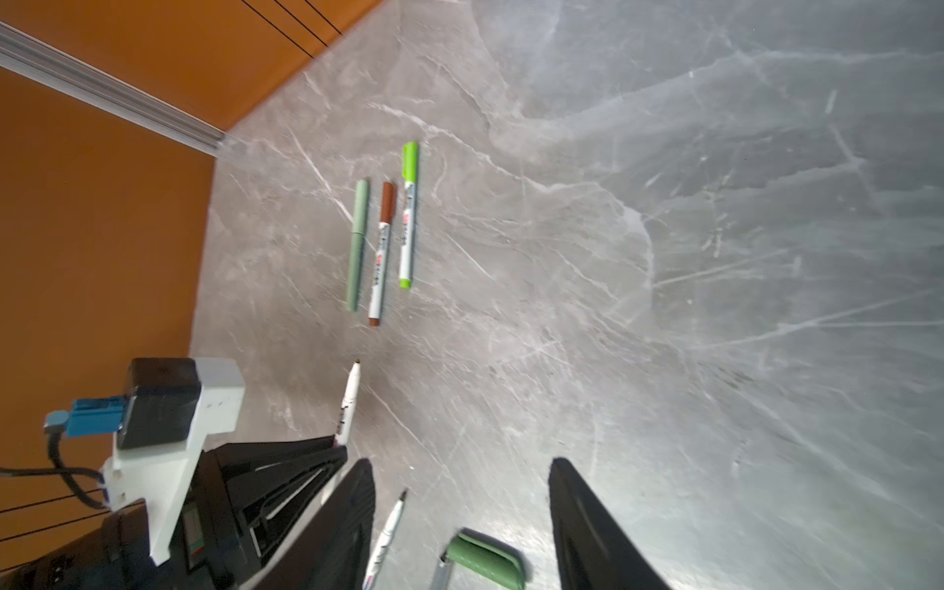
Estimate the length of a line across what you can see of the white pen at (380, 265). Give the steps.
Actual size: about 13.9 cm
Endpoints: (373, 326), (390, 183)
Size in pixels = sqrt((390 - 373)^2 + (326 - 183)^2) = 144 px
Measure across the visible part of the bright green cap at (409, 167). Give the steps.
Actual size: about 3.9 cm
Endpoints: (409, 181), (410, 142)
Size in pixels = sqrt((410 - 409)^2 + (181 - 142)^2) = 39 px
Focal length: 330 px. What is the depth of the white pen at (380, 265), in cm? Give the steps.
Depth = focal length * actual size / size in pixels = 330 * 13.9 / 144 = 31.9 cm
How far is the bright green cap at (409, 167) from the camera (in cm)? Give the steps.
Depth = focal length * actual size / size in pixels = 330 * 3.9 / 39 = 33.0 cm
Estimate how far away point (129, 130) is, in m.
0.596
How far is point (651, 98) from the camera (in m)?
0.224
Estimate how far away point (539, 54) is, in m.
0.279
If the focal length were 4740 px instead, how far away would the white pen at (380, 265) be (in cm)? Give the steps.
Depth = focal length * actual size / size in pixels = 4740 * 13.9 / 144 = 457.5 cm
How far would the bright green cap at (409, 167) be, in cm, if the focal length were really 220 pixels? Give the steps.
Depth = focal length * actual size / size in pixels = 220 * 3.9 / 39 = 22.0 cm
